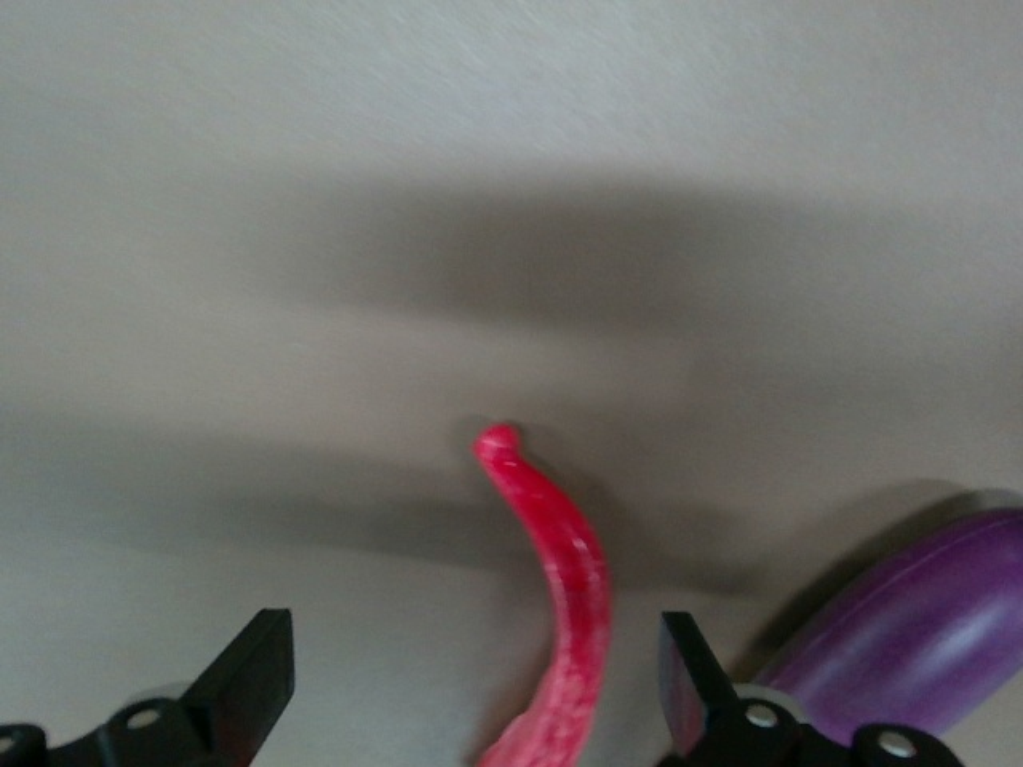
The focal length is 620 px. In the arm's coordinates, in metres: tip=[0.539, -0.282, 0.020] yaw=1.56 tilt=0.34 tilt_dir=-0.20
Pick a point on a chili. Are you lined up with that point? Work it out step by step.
Chili: pixel (558, 593)
Where the gripper would land: (488, 555)
Gap right in the picture: about 0.022 m
Gap up in the picture: about -0.003 m
Picture right, in the arm's axes = (cos(yaw), sin(yaw)) = (cos(1.56), sin(1.56)) = (0.011, 1.000)
Picture up, in the arm's axes = (-sin(yaw), cos(yaw)) = (-1.000, 0.011)
Move = gap right * picture right + gap up * picture up = 0.022 * (0.011, 1.000) + (-0.003) * (-1.000, 0.011) = (0.003, 0.022) m
Goal = tip + move = (0.539, -0.282) + (0.003, 0.022) = (0.542, -0.260) m
Length of the move = sqrt(0.003^2 + 0.022^2) = 0.022 m
Lined up (within 0.02 m)? 0.022 >= 0.02, so no
